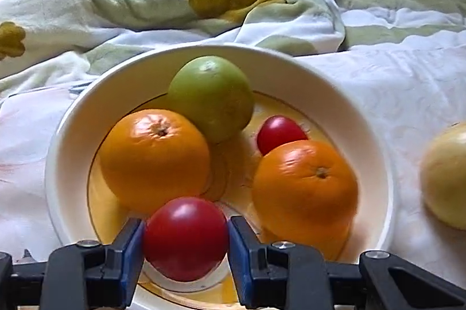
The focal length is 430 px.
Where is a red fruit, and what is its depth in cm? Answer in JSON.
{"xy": [184, 237], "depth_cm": 13.5}
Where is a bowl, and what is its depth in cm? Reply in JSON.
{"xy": [66, 167], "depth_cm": 22.9}
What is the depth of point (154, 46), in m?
0.63
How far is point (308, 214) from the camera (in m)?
0.20
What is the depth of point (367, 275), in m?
0.09
